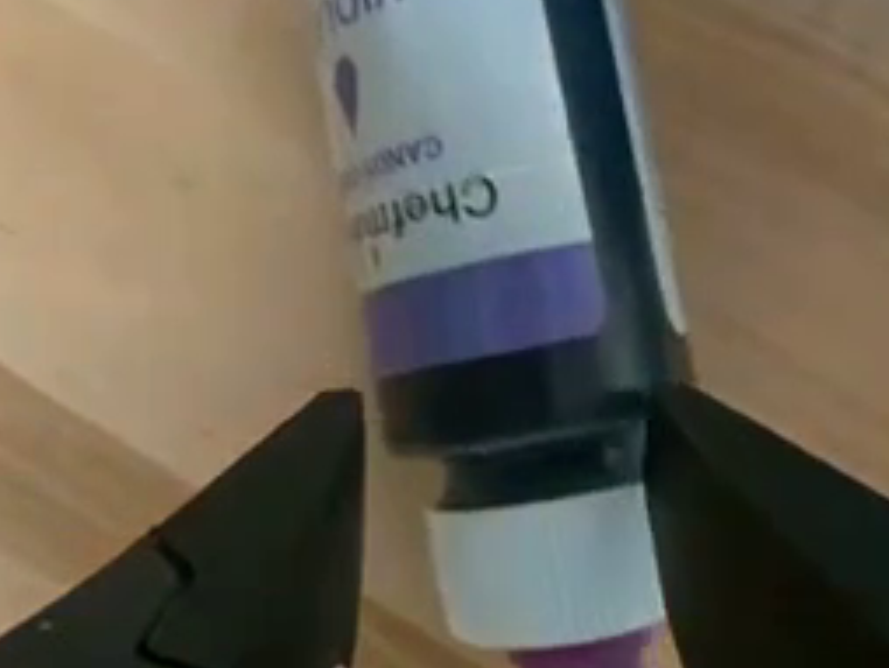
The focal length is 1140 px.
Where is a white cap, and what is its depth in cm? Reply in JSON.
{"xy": [547, 575], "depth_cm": 11.3}
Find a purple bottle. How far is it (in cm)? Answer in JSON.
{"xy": [484, 124], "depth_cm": 11.3}
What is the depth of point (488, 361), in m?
0.112
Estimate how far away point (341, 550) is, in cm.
8.6
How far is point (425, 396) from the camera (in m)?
0.115
